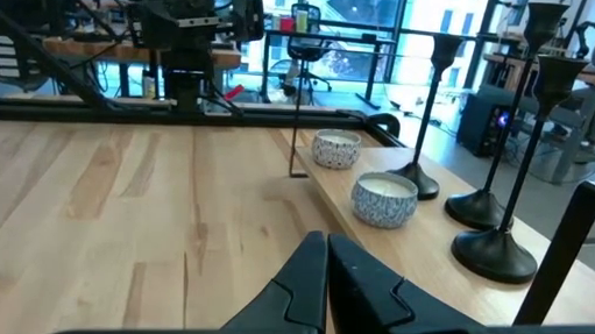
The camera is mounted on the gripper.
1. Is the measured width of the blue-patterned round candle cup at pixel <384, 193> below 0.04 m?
No
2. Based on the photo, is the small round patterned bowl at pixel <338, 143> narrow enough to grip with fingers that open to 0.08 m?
Yes
